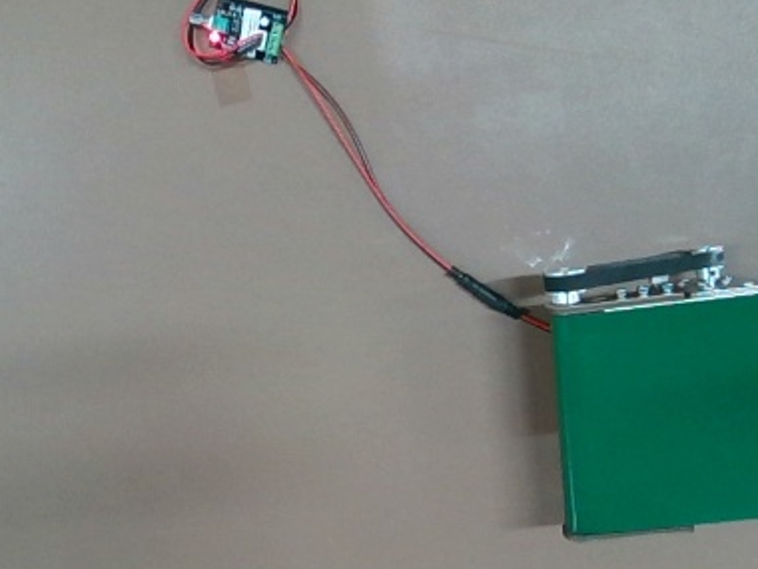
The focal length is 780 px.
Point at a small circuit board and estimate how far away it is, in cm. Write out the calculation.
Location: (246, 24)
Endpoints: (213, 20), (282, 39)
Size in pixels = sqrt((282 - 213)**2 + (39 - 20)**2) = 72 px
True size ~ 4.9 cm
Depth = focal length * true size / size in pixels = 780 * 4.9 / 72 = 53.1 cm
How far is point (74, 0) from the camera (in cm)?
53.3
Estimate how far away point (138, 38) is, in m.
0.53
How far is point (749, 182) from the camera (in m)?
0.53
